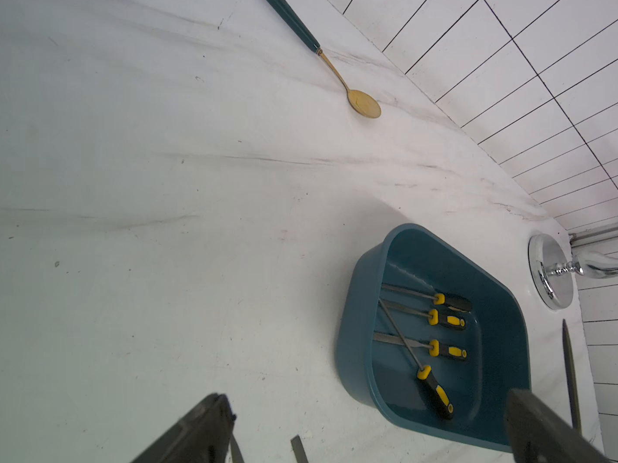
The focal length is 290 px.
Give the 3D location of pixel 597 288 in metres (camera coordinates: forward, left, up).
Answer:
(0.619, -0.721, -0.134)

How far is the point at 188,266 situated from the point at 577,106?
62.2 centimetres

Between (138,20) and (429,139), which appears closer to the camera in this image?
(138,20)

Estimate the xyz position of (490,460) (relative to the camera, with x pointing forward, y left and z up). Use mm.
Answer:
(328, -227, -270)

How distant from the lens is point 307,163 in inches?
12.36

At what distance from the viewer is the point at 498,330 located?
1.124 feet

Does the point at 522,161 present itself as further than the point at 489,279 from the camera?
Yes

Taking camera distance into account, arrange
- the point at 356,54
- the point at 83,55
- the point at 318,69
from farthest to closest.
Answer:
the point at 356,54, the point at 318,69, the point at 83,55

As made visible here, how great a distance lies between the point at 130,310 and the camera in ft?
0.692

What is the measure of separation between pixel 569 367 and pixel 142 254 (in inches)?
27.95

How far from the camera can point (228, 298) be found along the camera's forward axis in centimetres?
24.0

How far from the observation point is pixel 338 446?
24.7 centimetres

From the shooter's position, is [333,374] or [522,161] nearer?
[333,374]

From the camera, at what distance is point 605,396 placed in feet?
1.781

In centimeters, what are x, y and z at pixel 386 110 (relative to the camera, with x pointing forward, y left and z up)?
(41.3, -11.4, 16.4)

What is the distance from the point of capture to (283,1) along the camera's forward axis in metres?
0.350

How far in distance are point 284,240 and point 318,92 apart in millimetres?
181

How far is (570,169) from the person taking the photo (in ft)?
1.740

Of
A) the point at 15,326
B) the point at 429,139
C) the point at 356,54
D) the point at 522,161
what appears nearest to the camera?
the point at 15,326

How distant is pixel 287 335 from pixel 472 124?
0.505m

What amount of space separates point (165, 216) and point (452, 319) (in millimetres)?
318

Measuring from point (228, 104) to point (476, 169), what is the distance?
443mm

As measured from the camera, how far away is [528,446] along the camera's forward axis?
0.251ft
